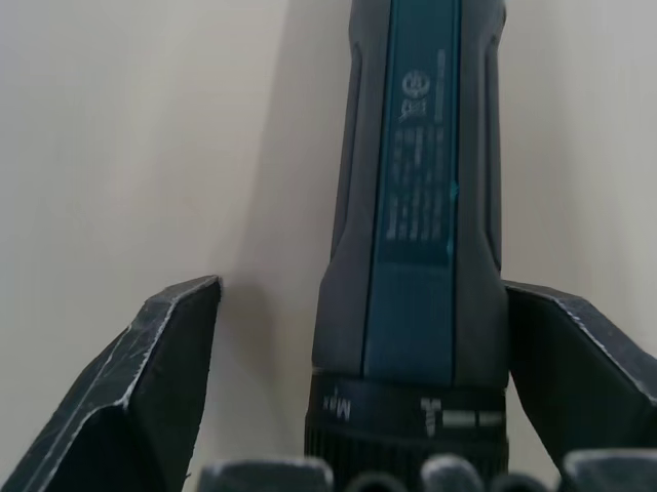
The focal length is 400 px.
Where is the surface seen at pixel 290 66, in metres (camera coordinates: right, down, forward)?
(-0.011, -0.053, 0.119)

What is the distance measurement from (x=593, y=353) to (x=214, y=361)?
0.08 m

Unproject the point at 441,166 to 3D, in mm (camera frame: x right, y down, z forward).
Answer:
(21, -15, 74)

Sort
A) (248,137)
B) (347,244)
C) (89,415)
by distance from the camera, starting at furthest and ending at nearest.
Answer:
1. (248,137)
2. (347,244)
3. (89,415)

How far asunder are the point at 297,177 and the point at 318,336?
50 millimetres

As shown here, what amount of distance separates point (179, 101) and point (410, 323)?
0.09 m

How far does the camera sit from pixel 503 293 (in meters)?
0.07

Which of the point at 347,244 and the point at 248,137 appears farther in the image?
the point at 248,137

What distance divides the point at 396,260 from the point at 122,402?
4.8 centimetres

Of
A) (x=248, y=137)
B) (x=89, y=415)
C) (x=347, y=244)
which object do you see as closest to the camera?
(x=89, y=415)

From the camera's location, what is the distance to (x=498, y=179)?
0.08m

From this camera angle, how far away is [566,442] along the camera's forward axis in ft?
0.24

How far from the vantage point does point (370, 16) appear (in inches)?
3.47

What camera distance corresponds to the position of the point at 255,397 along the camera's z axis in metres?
0.10

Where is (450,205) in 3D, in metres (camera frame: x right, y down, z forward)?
(0.022, -0.007, 0.073)

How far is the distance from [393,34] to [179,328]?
2.85 inches

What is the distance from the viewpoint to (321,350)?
76 millimetres

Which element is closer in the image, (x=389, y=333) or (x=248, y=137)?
(x=389, y=333)

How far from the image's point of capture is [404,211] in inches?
2.89

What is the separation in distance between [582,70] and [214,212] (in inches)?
4.42

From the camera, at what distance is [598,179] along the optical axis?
108 millimetres

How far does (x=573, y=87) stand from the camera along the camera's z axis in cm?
11.3
